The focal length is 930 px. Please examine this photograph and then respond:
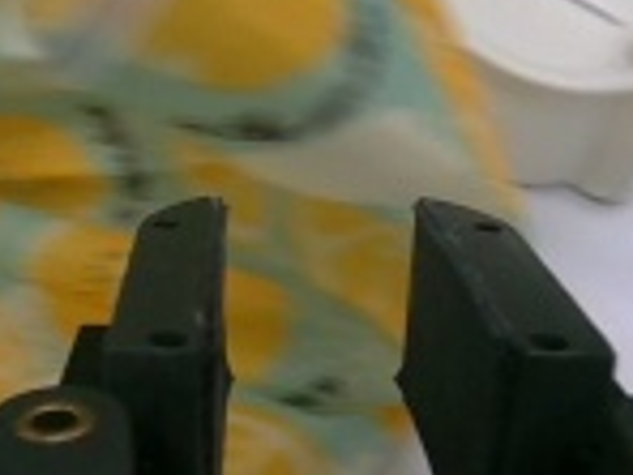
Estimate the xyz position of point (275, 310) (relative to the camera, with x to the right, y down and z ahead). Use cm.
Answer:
(-0.7, 1.3, 16.1)

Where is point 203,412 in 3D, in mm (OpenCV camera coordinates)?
(-10, 15, 78)

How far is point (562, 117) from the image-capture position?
19.6 cm

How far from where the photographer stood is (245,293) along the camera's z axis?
16.0 centimetres

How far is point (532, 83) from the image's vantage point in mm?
188

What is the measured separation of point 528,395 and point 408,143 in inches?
2.93

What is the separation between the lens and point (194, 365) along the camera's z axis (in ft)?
0.25

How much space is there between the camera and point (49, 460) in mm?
66

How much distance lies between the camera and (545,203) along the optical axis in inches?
8.56

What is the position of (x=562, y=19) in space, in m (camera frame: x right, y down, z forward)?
(0.064, -0.058, 0.251)

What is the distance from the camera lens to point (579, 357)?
0.08 m

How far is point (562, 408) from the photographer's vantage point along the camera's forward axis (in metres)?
0.08

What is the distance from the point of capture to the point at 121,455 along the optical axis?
0.07 m
